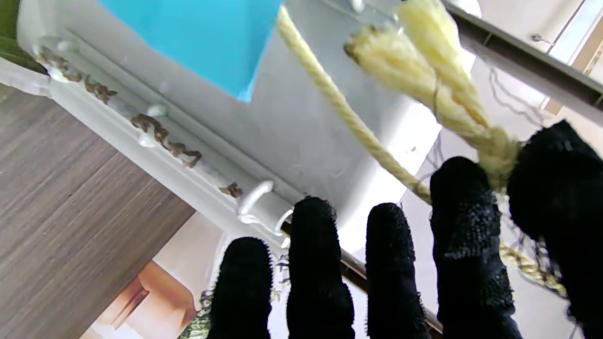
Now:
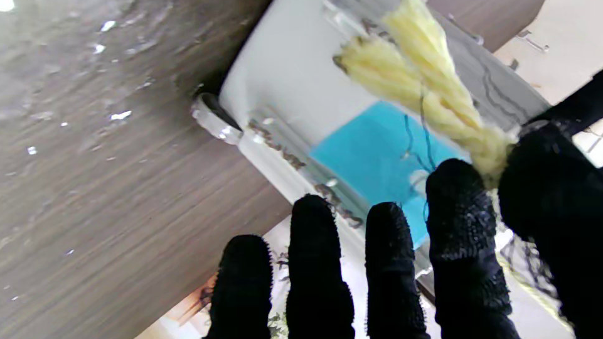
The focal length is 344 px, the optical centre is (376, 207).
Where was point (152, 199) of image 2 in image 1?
[8, 193]
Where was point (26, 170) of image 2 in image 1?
out of view
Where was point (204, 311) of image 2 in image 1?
[141, 307]
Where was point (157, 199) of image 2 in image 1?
[16, 193]
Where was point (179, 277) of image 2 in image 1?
[99, 276]
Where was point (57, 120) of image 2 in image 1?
out of view
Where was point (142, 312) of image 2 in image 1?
[64, 322]
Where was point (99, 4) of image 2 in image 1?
out of view
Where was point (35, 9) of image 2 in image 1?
out of view
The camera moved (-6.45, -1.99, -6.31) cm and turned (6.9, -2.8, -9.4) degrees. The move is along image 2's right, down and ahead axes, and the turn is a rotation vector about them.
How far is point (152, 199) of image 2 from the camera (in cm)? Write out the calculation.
Same point in image 1: (8, 193)
Lens distortion: too large to triangulate
Depth ≈ 39.6 cm
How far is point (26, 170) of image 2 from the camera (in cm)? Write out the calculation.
Same point in image 1: out of view, so can't triangulate
Depth ≈ 26.6 cm
